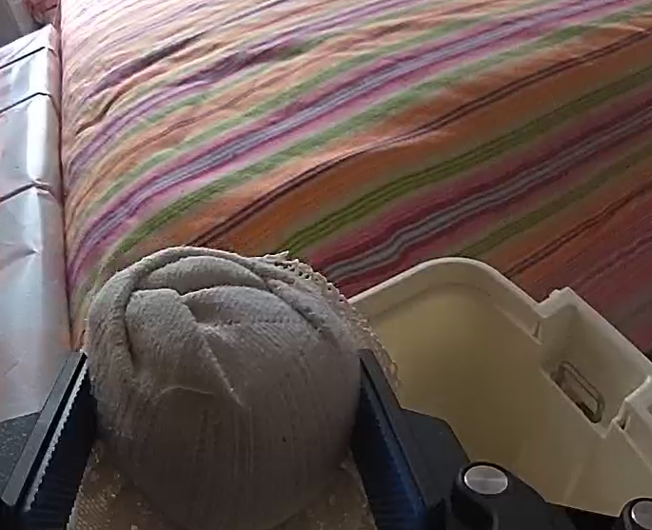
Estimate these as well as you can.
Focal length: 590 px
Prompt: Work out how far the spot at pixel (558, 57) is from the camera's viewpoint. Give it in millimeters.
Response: 393 mm

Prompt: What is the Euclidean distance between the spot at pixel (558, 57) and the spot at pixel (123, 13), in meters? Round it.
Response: 0.67 m

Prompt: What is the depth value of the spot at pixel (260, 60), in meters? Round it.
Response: 0.48 m

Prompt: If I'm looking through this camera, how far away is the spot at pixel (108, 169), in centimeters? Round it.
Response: 41 cm

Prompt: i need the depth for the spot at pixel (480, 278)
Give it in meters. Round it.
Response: 0.25 m

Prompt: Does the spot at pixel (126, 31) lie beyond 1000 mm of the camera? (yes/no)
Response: no

